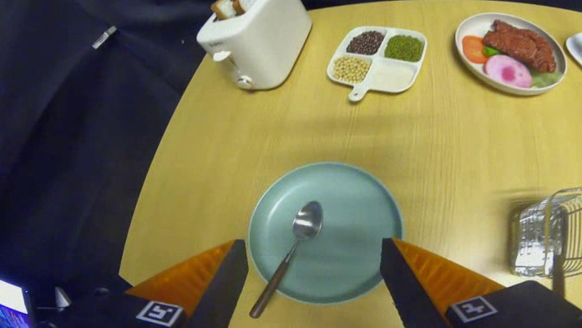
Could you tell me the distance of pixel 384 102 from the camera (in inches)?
15.57

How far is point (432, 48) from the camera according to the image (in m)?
0.402

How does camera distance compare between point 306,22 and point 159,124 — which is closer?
point 306,22

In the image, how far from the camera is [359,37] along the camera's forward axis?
46.7 centimetres

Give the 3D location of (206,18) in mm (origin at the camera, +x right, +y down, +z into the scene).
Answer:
(-273, -499, 703)

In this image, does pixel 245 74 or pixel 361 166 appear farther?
pixel 245 74

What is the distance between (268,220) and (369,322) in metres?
0.206

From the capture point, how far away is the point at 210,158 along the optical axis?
49.6cm

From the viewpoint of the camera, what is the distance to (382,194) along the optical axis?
0.320m

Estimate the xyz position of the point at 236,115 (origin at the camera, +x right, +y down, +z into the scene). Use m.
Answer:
(-0.108, -0.106, 0.524)

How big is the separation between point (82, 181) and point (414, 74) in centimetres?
93.2

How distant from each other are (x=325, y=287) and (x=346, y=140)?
0.235 m

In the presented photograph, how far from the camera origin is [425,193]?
1.015 feet

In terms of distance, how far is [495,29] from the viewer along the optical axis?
32.9cm

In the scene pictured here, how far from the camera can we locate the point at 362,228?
32.1 centimetres

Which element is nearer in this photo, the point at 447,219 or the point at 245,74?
the point at 447,219

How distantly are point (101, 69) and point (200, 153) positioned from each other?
609 millimetres

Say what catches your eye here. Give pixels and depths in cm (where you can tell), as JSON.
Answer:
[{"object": "spoon", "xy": [291, 253], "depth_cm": 33.8}, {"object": "toaster", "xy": [263, 43], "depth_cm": 41.5}, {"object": "pale green plate", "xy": [351, 208], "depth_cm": 33.8}, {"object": "wire cutlery holder", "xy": [564, 233]}, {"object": "table", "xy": [442, 137], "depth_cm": 33.0}]
